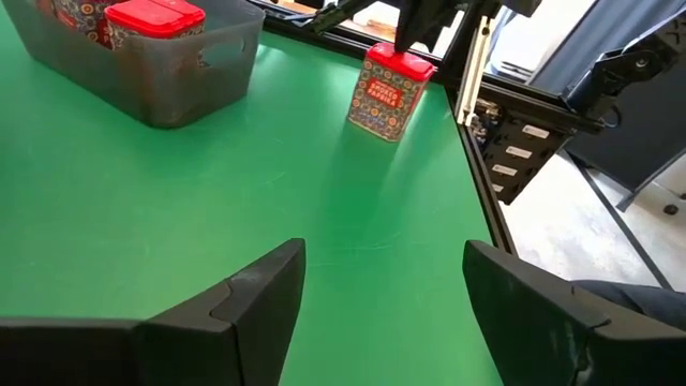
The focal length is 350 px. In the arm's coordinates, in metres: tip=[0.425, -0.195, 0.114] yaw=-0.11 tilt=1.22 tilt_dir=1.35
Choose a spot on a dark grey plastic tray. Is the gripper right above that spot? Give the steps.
Dark grey plastic tray: at (173, 79)
Going straight down, the gripper lands: below the picture
Error right in the picture ≈ -0.132 m
Error up in the picture ≈ 0.189 m
Picture right, in the arm's axes = (cos(yaw), sin(yaw)) = (cos(-0.11), sin(-0.11)) = (0.994, -0.110)
Picture up, in the arm's axes = (-sin(yaw), cos(yaw)) = (0.110, 0.994)
Move = error right · picture right + error up · picture up = -0.132 · (0.994, -0.110) + 0.189 · (0.110, 0.994) = (-0.110, 0.202) m
New position = tip + move = (0.425, -0.195) + (-0.110, 0.202) = (0.315, 0.007) m
Distance to move = √((-0.110)² + 0.202²) = 0.230 m
Lined up (within 0.02 m)? 0.230 ≥ 0.02, so no
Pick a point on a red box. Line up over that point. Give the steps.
Red box: at (397, 73)
Going straight down, the gripper lands: below the picture
Error right in the picture ≈ 0.051 m
Error up in the picture ≈ 0.260 m
Picture right, in the arm's axes = (cos(yaw), sin(yaw)) = (cos(-0.11), sin(-0.11)) = (0.994, -0.110)
Picture up, in the arm's axes = (-sin(yaw), cos(yaw)) = (0.110, 0.994)
Move = error right · picture right + error up · picture up = 0.051 · (0.994, -0.110) + 0.260 · (0.110, 0.994) = (0.079, 0.253) m
New position = tip + move = (0.425, -0.195) + (0.079, 0.253) = (0.504, 0.058) m
Distance to move = √(0.079² + 0.253²) = 0.265 m
Lined up before moving (within 0.02 m)? 0.265 ≥ 0.02, so no
